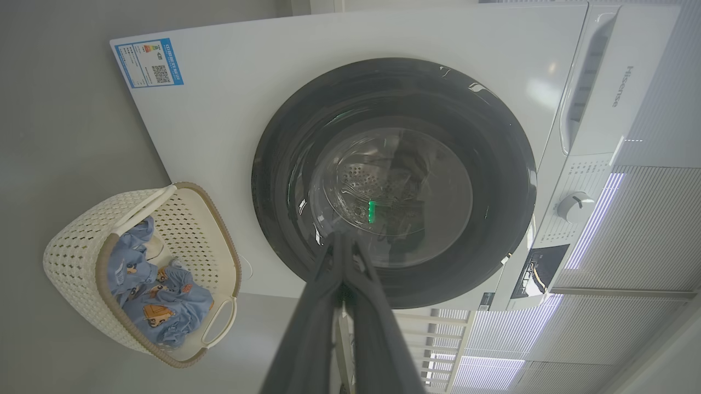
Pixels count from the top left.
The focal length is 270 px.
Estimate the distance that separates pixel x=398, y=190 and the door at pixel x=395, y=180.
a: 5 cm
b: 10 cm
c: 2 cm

c: 2 cm

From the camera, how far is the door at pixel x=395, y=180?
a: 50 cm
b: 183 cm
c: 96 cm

a: 50 cm

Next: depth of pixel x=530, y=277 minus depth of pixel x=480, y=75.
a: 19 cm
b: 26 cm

a: 19 cm

